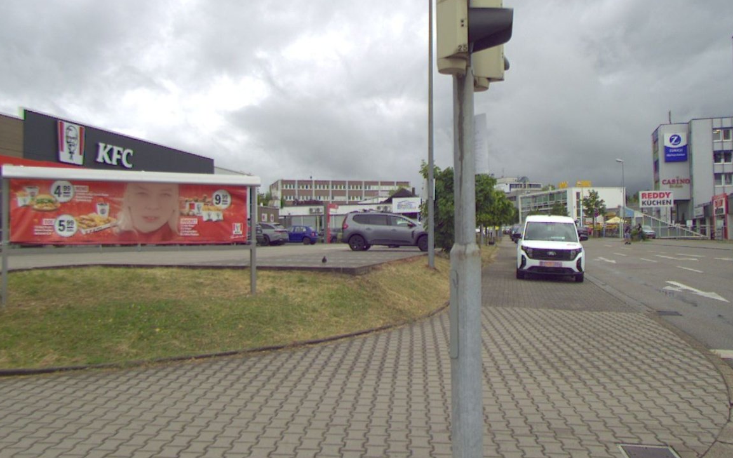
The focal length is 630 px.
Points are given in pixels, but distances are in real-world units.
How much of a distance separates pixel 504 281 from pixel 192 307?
9892 millimetres

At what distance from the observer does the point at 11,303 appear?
7.89 metres

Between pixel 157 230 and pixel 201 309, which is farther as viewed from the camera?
pixel 157 230

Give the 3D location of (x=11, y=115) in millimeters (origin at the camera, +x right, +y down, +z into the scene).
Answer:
(-14390, -4415, 25626)

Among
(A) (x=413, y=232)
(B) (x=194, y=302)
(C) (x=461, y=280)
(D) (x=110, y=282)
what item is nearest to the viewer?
(B) (x=194, y=302)

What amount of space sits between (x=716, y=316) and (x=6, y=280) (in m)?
10.6

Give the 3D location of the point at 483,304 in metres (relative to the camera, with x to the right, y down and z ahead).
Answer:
(2.04, 1.26, 10.98)

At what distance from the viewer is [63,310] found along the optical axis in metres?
7.54

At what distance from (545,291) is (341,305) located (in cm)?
601

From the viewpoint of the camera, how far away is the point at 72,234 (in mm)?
8069

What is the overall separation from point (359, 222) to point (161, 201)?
1798 cm

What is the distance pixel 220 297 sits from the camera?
8577mm

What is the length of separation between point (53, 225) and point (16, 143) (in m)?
20.9

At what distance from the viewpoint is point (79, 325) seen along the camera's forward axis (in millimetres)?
7119

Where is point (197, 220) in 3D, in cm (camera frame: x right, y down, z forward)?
(-236, -11, 886)

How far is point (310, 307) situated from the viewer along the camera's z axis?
8.74 meters

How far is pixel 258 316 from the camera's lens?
7.97m

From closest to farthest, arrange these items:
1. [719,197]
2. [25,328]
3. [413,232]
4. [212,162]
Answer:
[25,328] → [413,232] → [212,162] → [719,197]

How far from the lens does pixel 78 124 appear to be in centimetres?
2955

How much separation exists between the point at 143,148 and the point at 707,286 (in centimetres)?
2901

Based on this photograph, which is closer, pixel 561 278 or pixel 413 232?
pixel 561 278

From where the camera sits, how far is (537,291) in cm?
1345

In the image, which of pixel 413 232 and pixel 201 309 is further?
pixel 413 232
